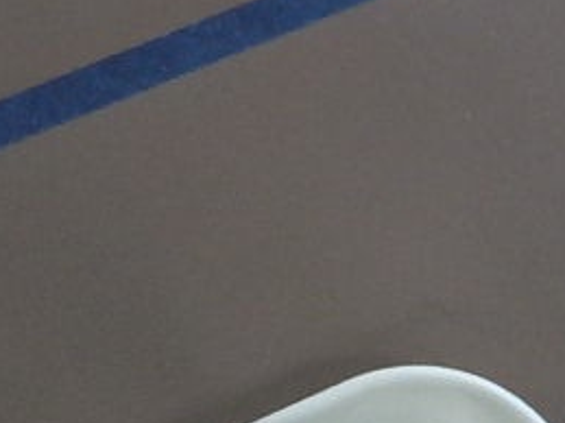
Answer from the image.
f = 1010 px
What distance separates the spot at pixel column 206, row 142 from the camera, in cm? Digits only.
22
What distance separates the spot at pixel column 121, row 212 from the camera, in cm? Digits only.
22
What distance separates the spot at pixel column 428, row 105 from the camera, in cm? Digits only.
22
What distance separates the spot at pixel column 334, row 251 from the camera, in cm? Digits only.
21
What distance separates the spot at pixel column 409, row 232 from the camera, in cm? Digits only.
21
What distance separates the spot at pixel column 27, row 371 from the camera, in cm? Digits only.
21
